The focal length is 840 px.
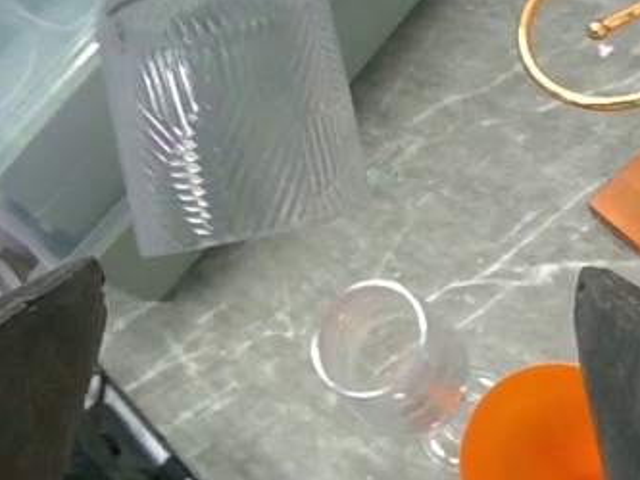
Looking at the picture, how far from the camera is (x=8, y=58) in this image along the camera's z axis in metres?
0.560

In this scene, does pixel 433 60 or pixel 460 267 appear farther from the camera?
pixel 433 60

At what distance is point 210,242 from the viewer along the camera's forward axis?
8.62 inches

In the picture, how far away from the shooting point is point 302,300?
64.1 centimetres

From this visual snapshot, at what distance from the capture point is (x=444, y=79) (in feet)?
2.183

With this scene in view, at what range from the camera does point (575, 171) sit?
0.585m

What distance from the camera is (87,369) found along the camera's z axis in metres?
0.148

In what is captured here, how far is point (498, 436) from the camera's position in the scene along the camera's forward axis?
395mm

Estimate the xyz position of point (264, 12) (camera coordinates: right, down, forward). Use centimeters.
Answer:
(-1.4, -5.9, 21.2)

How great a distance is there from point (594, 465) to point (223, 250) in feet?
1.168

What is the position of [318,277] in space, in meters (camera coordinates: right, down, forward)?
(0.000, 0.027, 0.643)

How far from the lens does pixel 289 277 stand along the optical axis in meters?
0.653

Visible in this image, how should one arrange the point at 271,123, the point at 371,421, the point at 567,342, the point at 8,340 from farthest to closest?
the point at 371,421
the point at 567,342
the point at 271,123
the point at 8,340

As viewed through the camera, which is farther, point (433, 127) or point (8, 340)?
point (433, 127)

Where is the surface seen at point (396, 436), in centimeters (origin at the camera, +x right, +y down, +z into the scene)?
(5.2, 13.0, 56.6)

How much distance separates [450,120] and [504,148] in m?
0.054

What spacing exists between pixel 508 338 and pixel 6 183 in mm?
345

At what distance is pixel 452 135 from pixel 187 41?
0.456 metres

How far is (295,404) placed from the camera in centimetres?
60.9

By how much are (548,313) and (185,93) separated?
15.74 inches

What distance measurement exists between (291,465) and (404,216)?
7.76 inches

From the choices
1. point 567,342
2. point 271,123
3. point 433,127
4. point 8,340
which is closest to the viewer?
point 8,340

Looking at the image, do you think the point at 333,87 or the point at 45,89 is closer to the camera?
the point at 333,87
